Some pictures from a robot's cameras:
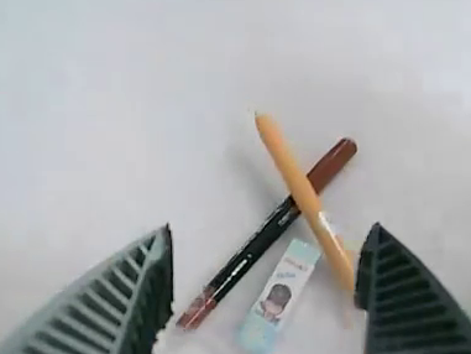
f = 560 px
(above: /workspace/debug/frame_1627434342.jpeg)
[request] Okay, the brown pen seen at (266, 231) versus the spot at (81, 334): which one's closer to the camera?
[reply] It looks like the spot at (81, 334) is nearer.
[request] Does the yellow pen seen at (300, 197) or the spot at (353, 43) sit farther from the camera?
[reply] The spot at (353, 43), I'd say.
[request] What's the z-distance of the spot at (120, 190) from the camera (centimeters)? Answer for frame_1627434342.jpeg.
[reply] Roughly 28.0 cm.
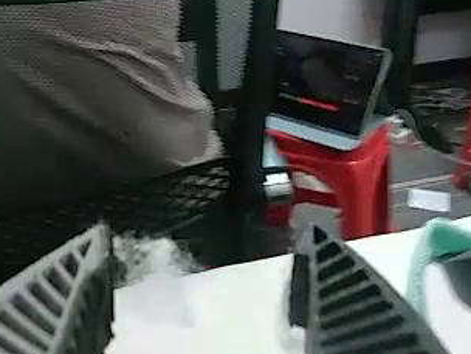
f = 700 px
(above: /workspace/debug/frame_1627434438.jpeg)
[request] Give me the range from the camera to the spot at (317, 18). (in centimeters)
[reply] 261.3 cm from the camera.
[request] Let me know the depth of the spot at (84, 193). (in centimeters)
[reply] Close to 71.2 cm.
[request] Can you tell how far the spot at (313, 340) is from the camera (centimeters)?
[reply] Close to 9.7 cm.
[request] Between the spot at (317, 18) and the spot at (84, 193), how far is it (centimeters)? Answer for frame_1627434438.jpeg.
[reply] Roughly 204.4 cm.
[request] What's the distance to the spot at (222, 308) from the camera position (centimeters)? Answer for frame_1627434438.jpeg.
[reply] Depth: 46.7 cm.
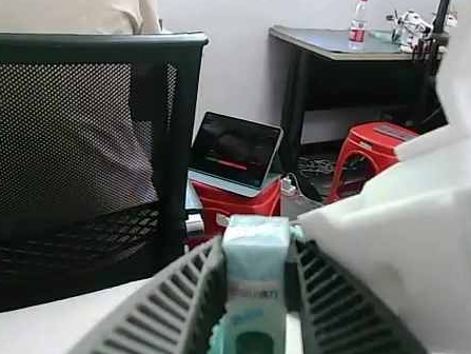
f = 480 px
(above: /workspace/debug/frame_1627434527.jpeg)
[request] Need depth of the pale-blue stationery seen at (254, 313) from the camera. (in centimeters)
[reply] Looks like 12.1 cm.
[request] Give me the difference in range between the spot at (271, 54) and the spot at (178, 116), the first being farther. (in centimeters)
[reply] It's 200.6 cm farther away.
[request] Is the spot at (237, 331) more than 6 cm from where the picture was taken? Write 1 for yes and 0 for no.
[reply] 1
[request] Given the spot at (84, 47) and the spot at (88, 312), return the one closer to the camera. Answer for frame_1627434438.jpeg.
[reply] Should be the spot at (88, 312).
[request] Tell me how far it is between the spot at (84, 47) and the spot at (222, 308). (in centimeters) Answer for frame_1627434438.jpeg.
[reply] About 27.3 cm.
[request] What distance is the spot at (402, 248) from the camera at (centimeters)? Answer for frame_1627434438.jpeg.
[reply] Estimated at 53.4 cm.
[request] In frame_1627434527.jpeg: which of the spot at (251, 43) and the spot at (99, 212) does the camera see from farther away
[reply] It's the spot at (251, 43).
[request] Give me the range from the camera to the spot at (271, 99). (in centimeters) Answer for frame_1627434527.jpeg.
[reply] About 269.8 cm.
